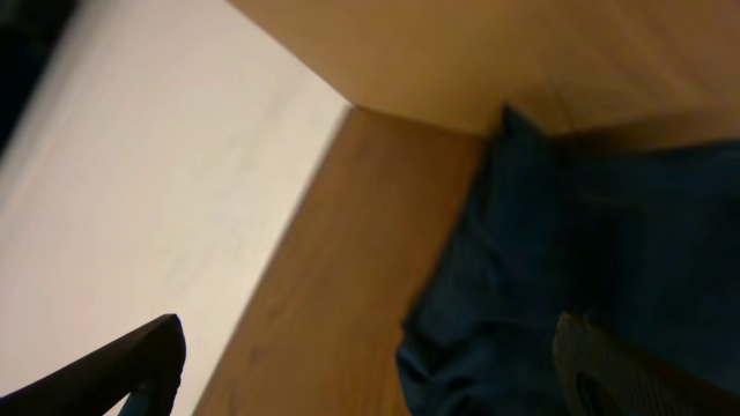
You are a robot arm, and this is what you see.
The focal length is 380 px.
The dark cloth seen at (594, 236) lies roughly 0.334 metres from the fingertips.
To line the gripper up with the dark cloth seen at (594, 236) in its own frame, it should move 0.213 metres to the right and 0.100 metres down.
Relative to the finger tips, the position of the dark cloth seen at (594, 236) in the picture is higher.
